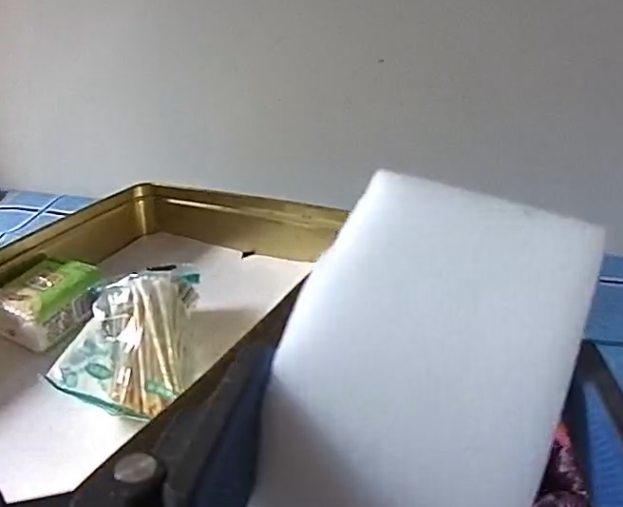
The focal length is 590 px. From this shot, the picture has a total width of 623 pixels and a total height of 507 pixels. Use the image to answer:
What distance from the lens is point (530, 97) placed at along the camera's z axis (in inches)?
14.83

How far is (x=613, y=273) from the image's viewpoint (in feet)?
1.211

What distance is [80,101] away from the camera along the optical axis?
0.520 metres

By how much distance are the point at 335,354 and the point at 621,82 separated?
34.5cm

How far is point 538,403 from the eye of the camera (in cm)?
9.4

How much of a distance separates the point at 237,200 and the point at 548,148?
225mm

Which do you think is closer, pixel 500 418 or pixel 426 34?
pixel 500 418

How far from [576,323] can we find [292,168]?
1.245 ft

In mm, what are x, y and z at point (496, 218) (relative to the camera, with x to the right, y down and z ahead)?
(38, -7, 117)

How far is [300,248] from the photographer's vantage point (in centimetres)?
39.7

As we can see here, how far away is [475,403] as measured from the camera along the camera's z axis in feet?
0.316

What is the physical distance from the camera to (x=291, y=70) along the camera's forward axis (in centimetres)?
43.4

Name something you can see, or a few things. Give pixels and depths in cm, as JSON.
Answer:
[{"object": "gold tray", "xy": [235, 212], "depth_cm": 41.2}]

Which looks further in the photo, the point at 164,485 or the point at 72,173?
the point at 72,173

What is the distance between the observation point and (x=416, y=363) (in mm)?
103

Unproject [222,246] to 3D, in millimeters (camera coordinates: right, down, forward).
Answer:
(-66, -4, 428)

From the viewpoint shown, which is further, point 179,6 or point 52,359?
point 179,6

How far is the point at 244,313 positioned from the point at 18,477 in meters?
0.168
